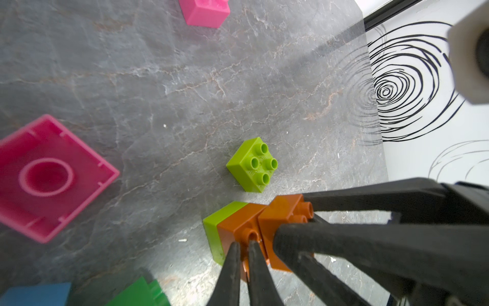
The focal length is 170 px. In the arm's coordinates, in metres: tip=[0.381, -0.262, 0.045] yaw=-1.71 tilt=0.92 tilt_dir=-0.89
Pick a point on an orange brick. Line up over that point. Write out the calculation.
Orange brick: at (287, 209)
Where the gripper would land: (243, 250)
Offset right in the image ≈ 0.019 m
Offset up in the image ≈ 0.021 m
Image right, in the arm's axes = (cos(yaw), sin(yaw)) = (cos(-1.71), sin(-1.71)) = (-0.139, -0.990)
Image up, in the arm's axes = (-sin(yaw), cos(yaw)) = (0.990, -0.139)
Move = offset right × image right + offset up × image up = 0.019 × (-0.139, -0.990) + 0.021 × (0.990, -0.139) = (0.018, -0.022) m
New position = tip + move = (0.381, -0.262) + (0.018, -0.022) = (0.399, -0.284) m
Distance to move = √(0.018² + (-0.022)²) = 0.028 m
Lined up to begin with (within 0.02 m)? 0.028 ≥ 0.02, so no
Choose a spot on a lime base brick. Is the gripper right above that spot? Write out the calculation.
Lime base brick: at (216, 218)
Where the gripper would land: (243, 250)
Offset right in the image ≈ 0.001 m
Offset up in the image ≈ 0.012 m
Image right, in the arm's axes = (cos(yaw), sin(yaw)) = (cos(-1.71), sin(-1.71)) = (-0.139, -0.990)
Image up, in the arm's axes = (-sin(yaw), cos(yaw)) = (0.990, -0.139)
Move = offset right × image right + offset up × image up = 0.001 × (-0.139, -0.990) + 0.012 × (0.990, -0.139) = (0.012, -0.003) m
New position = tip + move = (0.381, -0.262) + (0.012, -0.003) = (0.393, -0.265) m
Distance to move = √(0.012² + (-0.003)²) = 0.012 m
Lined up (within 0.02 m)? 0.012 < 0.02, so yes
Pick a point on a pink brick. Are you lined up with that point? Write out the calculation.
Pink brick: at (55, 174)
Where the gripper would land: (243, 250)
Offset right in the image ≈ -0.078 m
Offset up in the image ≈ 0.039 m
Image right, in the arm's axes = (cos(yaw), sin(yaw)) = (cos(-1.71), sin(-1.71)) = (-0.139, -0.990)
Image up, in the arm's axes = (-sin(yaw), cos(yaw)) = (0.990, -0.139)
Move = offset right × image right + offset up × image up = -0.078 × (-0.139, -0.990) + 0.039 × (0.990, -0.139) = (0.049, 0.072) m
New position = tip + move = (0.381, -0.262) + (0.049, 0.072) = (0.430, -0.190) m
Distance to move = √(0.049² + 0.072²) = 0.087 m
Lined up (within 0.02 m)? 0.087 ≥ 0.02, so no
